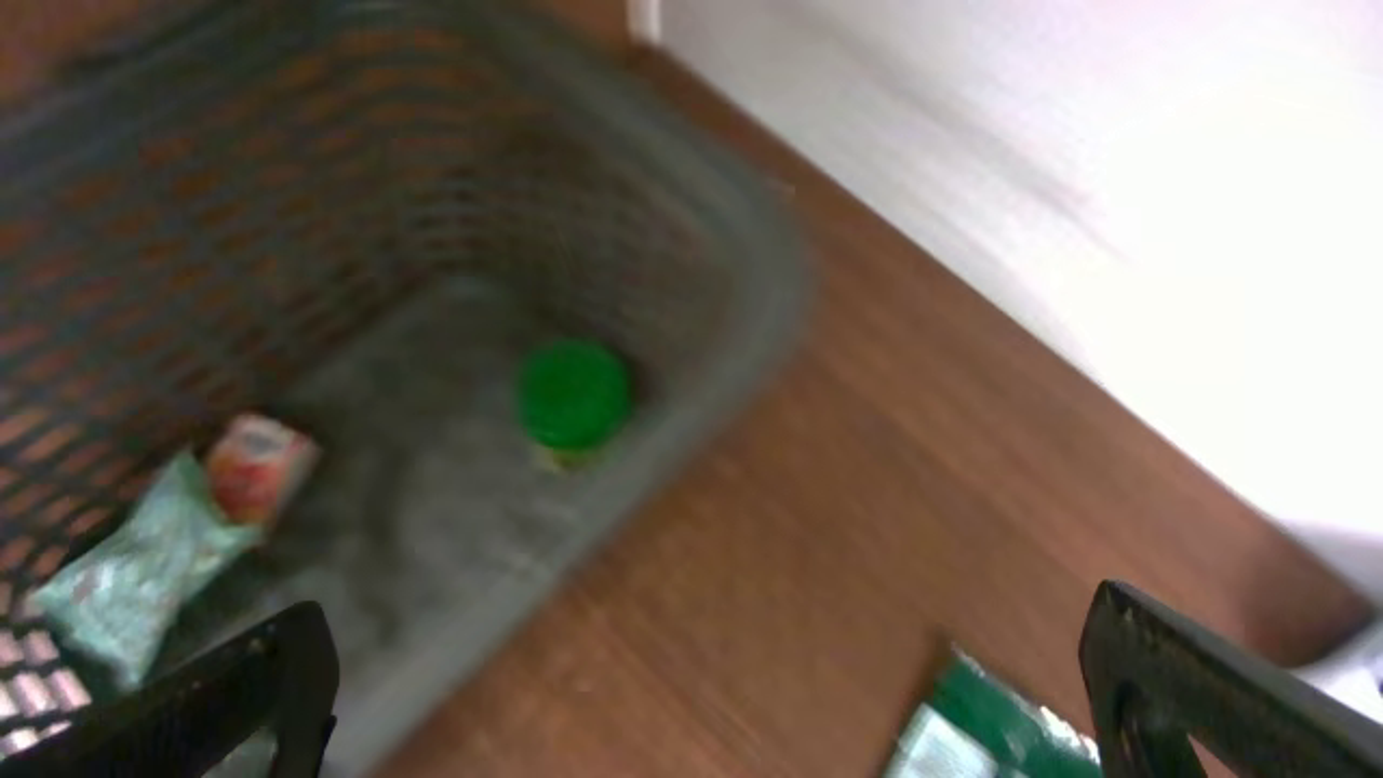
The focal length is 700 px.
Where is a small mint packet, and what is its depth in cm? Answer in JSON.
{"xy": [113, 597], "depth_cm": 40.2}
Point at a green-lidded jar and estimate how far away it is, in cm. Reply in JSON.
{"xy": [573, 381], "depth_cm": 43.0}
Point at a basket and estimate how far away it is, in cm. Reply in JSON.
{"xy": [342, 195], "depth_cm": 41.7}
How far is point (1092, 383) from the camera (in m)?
0.595
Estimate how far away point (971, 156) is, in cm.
53.1
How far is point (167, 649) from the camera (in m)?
0.422
